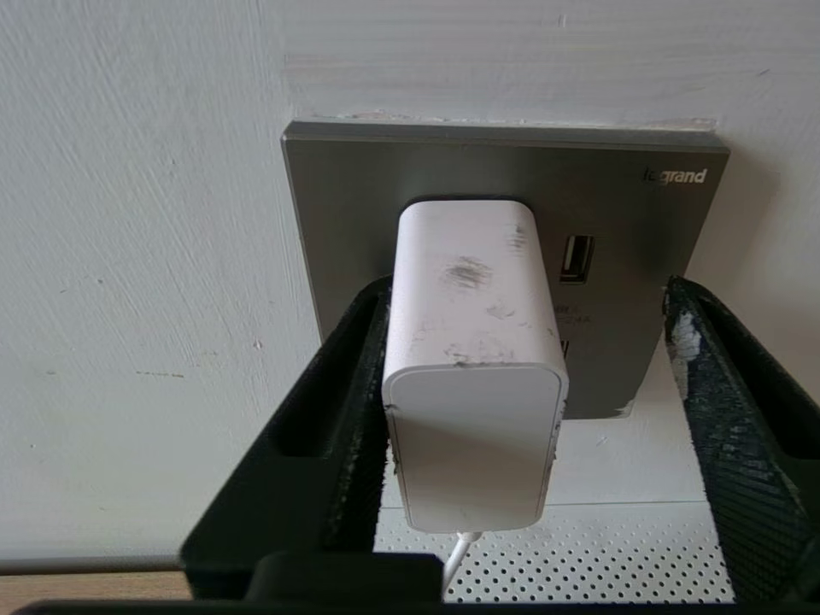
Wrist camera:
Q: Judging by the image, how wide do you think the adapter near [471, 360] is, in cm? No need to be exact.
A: Roughly 3 cm
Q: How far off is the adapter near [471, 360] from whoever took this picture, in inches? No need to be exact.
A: Roughly 3 in
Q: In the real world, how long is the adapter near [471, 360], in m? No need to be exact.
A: Roughly 0.07 m
